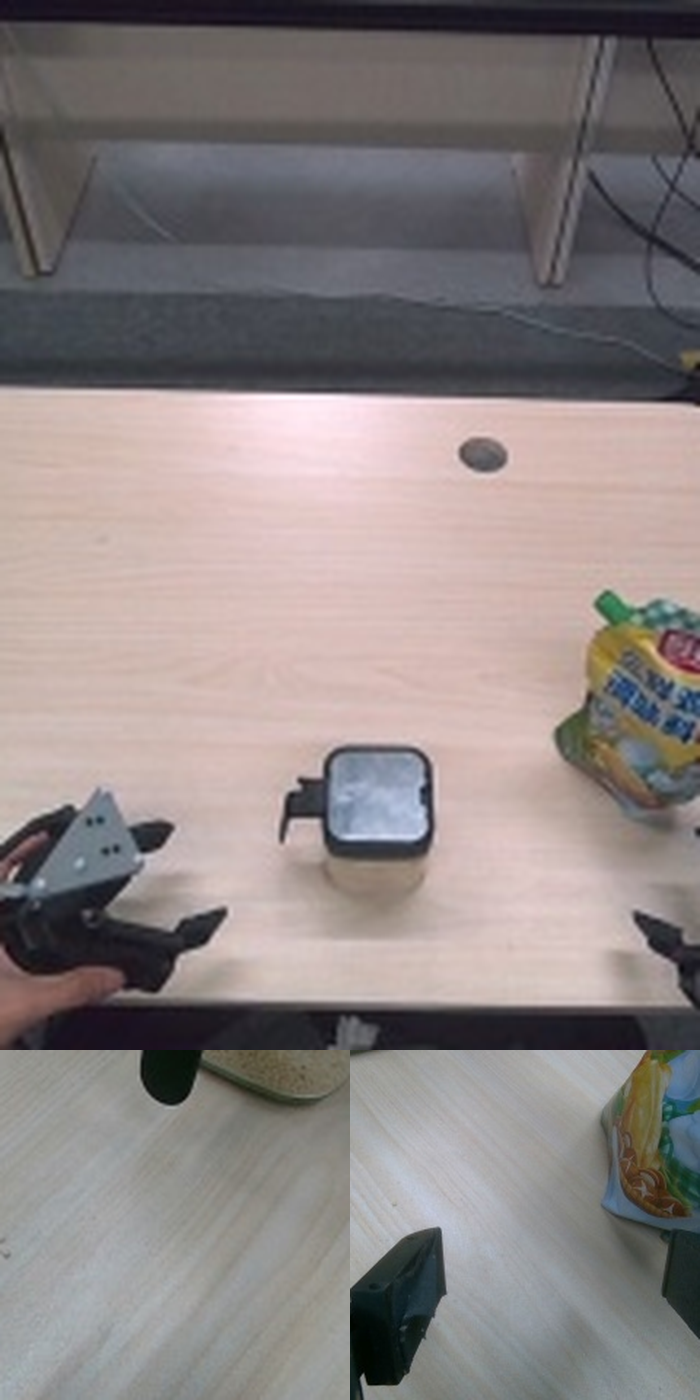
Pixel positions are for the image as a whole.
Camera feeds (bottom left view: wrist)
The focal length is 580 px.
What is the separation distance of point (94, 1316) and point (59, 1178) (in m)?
0.043

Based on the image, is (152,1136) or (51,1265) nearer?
(51,1265)

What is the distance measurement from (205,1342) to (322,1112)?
89mm

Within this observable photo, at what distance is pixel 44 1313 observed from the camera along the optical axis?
0.455 feet

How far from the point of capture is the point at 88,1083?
183mm

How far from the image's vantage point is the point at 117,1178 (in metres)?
0.163

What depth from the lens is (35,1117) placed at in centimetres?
17.3

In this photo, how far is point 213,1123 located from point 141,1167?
0.029 meters

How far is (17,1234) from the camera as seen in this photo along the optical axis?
150 millimetres

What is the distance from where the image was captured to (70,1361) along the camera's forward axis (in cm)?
13.3

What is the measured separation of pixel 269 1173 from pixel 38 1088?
76 millimetres

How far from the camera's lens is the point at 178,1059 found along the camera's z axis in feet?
0.468

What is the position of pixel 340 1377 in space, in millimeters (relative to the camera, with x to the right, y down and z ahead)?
(39, 36, 139)

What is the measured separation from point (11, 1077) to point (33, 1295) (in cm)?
7.8

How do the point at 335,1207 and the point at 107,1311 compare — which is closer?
the point at 107,1311

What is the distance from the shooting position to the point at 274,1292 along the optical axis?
0.149 m

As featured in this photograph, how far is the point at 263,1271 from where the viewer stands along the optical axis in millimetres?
152

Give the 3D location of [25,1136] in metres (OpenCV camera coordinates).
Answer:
(-0.045, -0.026, 0.168)

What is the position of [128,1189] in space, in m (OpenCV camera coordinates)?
(-0.013, -0.010, 0.162)

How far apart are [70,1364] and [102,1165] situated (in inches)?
2.34
